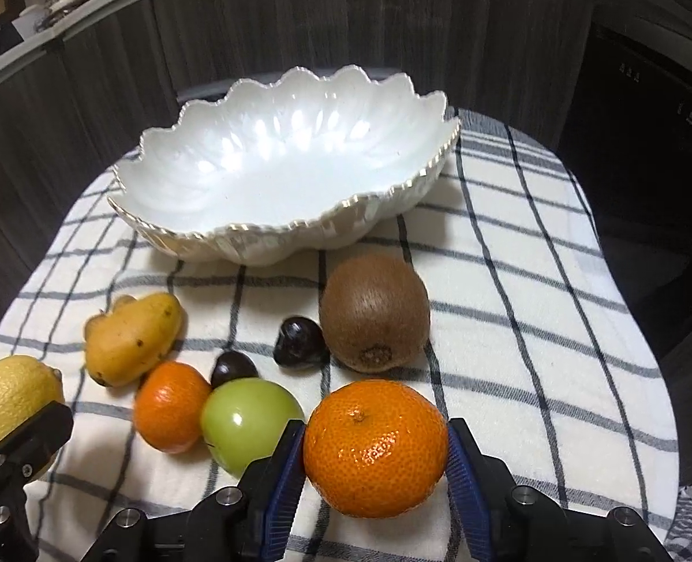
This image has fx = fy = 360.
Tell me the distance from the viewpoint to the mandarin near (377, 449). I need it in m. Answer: about 0.087 metres
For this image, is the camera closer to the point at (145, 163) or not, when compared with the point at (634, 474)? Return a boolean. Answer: false
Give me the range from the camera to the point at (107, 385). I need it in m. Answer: about 0.174 metres
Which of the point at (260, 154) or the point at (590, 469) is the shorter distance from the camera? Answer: the point at (590, 469)
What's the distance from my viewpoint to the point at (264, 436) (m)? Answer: about 0.129 metres
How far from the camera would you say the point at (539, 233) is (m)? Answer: about 0.256 metres
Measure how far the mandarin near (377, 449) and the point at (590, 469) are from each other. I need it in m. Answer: about 0.141 metres
